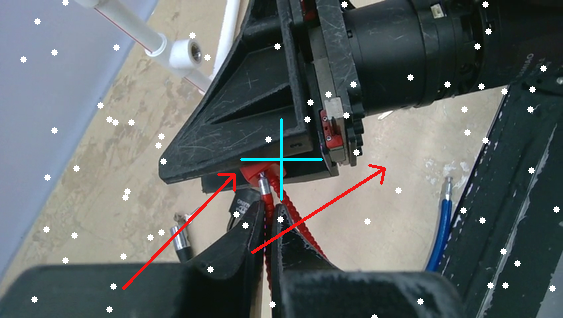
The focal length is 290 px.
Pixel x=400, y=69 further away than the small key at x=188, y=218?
no
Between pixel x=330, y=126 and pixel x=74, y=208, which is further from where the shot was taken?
pixel x=74, y=208
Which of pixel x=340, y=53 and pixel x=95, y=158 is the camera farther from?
pixel x=95, y=158
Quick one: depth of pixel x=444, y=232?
roughly 0.370 m
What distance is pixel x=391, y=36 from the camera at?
roughly 0.126 m
